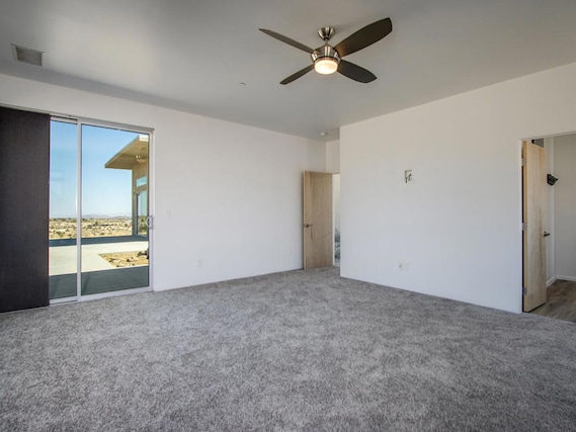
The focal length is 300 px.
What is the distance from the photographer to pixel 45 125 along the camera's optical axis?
402 centimetres

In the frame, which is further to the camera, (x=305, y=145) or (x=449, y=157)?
(x=305, y=145)

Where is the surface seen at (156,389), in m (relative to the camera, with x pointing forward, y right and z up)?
(2.14, -0.92, -1.22)

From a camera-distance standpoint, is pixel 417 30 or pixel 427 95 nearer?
pixel 417 30

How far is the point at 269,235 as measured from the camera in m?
6.07

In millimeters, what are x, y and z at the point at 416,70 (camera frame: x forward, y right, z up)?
(3300, 1452, 1639)

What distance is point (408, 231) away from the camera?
4.62 meters

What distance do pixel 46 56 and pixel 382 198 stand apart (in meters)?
4.66

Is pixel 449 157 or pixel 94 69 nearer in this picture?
pixel 94 69

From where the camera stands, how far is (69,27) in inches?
106

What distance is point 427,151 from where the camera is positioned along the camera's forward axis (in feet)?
14.3

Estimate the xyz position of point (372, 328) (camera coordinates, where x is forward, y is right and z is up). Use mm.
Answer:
(3138, 900, -1195)

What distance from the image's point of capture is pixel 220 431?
1.71m

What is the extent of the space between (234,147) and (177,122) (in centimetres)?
105

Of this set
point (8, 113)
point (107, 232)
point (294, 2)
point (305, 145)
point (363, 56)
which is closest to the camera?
point (294, 2)

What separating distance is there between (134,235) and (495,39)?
5.20m

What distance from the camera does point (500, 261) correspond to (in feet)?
12.0

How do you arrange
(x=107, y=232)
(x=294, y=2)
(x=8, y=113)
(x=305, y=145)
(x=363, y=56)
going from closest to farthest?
(x=294, y=2)
(x=363, y=56)
(x=8, y=113)
(x=107, y=232)
(x=305, y=145)

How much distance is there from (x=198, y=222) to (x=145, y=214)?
82cm

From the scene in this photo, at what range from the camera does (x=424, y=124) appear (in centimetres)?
439

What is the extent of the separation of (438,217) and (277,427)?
3.60 meters

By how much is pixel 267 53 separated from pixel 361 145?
275cm

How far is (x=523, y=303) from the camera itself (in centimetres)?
352
